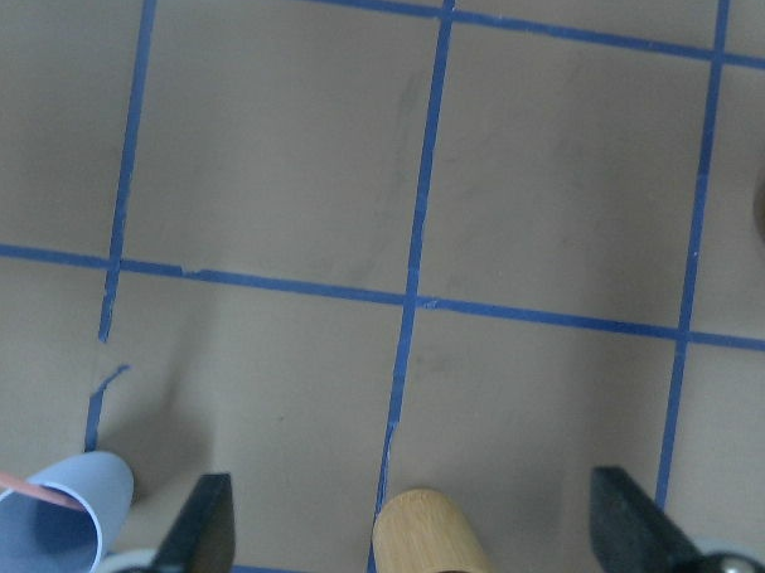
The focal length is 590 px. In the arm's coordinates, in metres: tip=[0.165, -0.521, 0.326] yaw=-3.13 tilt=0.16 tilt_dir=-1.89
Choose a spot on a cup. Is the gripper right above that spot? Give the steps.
Cup: at (27, 534)
Where the gripper would land: (360, 357)
Offset right in the picture ≈ -0.245 m
Offset up in the picture ≈ -0.114 m
Picture right, in the arm's axes = (cos(yaw), sin(yaw)) = (cos(-3.13), sin(-3.13)) = (-1.000, -0.012)
Picture up, in the arm's axes = (-sin(yaw), cos(yaw)) = (0.012, -1.000)
Move = offset right · picture right + offset up · picture up = -0.245 · (-1.000, -0.012) + (-0.114) · (0.012, -1.000) = (0.244, 0.117) m
New position = tip + move = (0.165, -0.521) + (0.244, 0.117) = (0.409, -0.404) m
Distance to move = √(0.244² + 0.117²) = 0.271 m
Lined up (within 0.02 m)? 0.271 ≥ 0.02, so no
